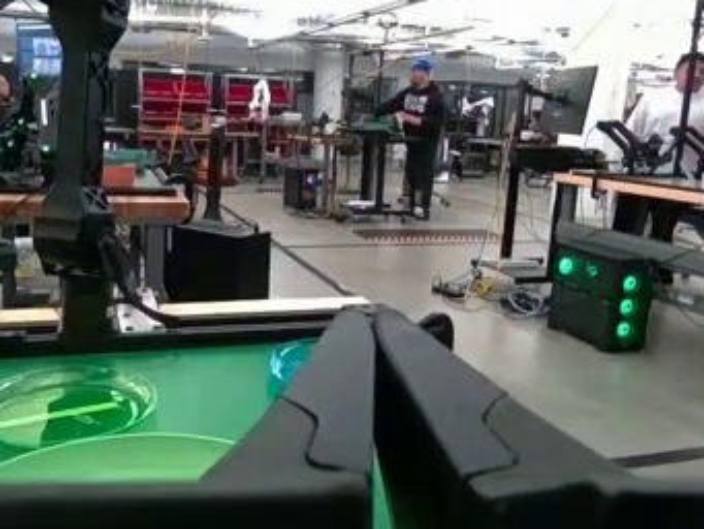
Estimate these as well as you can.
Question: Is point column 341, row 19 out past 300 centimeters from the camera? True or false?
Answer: true

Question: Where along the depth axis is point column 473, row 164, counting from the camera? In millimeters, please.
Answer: 6140 millimeters

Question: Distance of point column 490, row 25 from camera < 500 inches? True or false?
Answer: true

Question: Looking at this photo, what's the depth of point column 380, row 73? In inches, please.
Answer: 221.9 inches

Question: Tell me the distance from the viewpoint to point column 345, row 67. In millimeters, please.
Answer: 5660 millimeters

